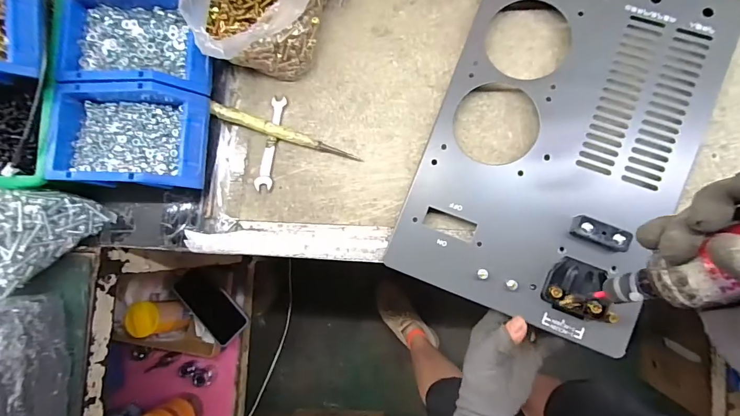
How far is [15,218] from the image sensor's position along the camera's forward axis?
416 mm

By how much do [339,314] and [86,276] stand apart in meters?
0.787

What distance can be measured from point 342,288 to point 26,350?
80.8 centimetres

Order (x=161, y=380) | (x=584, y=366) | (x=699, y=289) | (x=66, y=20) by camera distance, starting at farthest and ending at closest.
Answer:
1. (x=584, y=366)
2. (x=161, y=380)
3. (x=66, y=20)
4. (x=699, y=289)

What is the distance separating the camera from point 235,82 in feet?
1.581

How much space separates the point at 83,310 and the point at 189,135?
24.8 centimetres

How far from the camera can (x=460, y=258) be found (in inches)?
16.08

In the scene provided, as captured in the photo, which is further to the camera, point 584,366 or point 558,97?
point 584,366

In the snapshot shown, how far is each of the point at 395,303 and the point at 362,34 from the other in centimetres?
86.3

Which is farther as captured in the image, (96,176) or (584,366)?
(584,366)

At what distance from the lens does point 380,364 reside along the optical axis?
3.926 ft

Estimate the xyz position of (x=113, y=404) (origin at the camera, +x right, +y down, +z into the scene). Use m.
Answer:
(-0.532, 0.408, 0.821)

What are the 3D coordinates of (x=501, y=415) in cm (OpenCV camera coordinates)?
(13.3, 20.9, 40.0)

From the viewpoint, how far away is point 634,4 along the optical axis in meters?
0.405

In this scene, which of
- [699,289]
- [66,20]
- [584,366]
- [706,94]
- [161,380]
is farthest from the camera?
[584,366]

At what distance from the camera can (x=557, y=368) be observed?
107.9 centimetres

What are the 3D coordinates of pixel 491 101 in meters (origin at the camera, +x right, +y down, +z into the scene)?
(0.133, -0.118, 0.436)

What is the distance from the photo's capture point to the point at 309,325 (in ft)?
3.837

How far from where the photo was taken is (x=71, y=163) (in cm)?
44.0

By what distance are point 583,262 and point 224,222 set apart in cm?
39.4

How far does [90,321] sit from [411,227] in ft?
1.303

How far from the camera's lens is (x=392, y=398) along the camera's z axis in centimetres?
119.2

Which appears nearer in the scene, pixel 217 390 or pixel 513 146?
pixel 513 146
